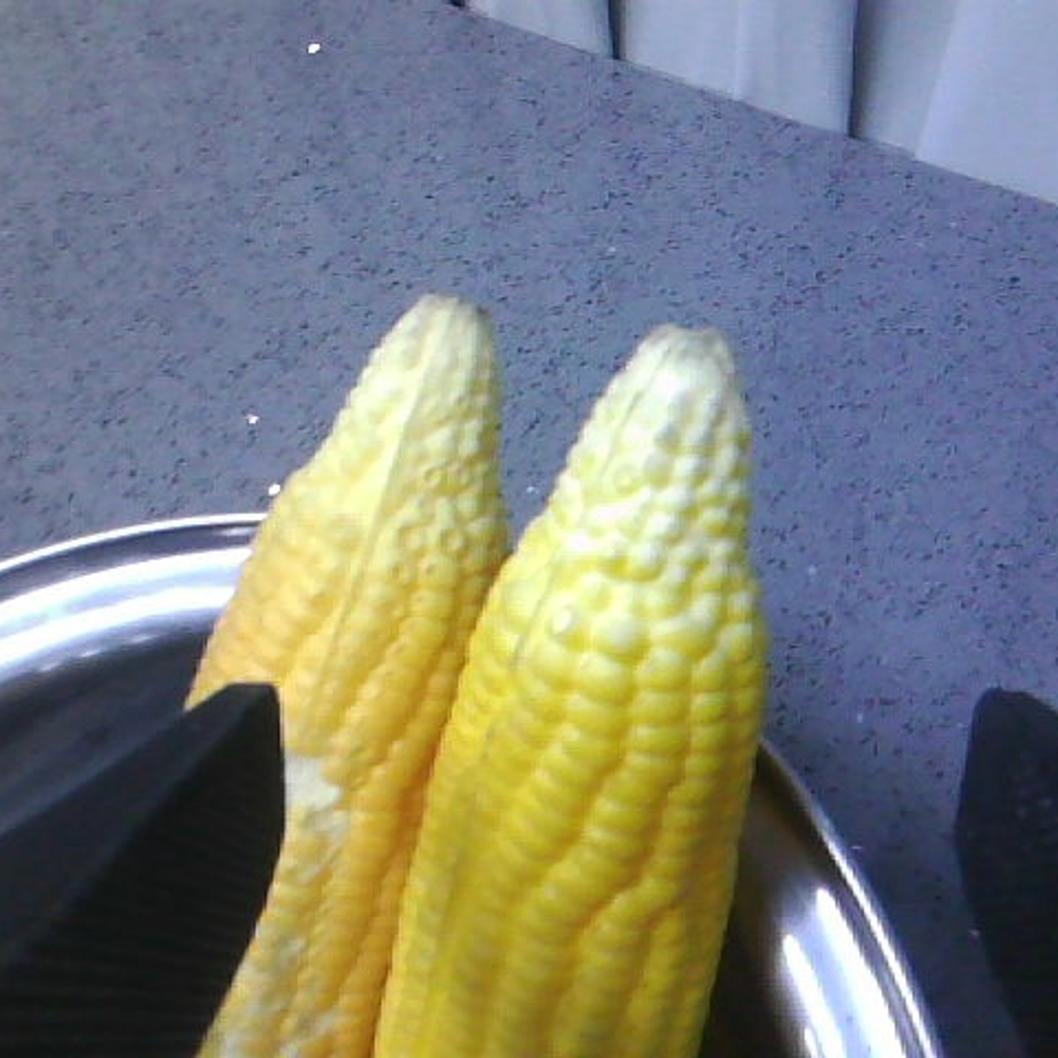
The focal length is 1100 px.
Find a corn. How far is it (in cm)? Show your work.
Pixel: (560, 924)
Opposite edges: (462, 677), (756, 738)
Span in pixels = √((756 − 462)² + (738 − 677)²) = 300 px
Real span ≈ 4.1 cm
Depth = focal length × real span / span in pixels = 1100 × 4.1 / 300 = 15.0 cm
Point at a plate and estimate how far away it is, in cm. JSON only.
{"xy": [56, 622], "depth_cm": 22.3}
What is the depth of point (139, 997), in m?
0.088
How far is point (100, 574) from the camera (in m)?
0.214
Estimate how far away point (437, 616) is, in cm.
17.0
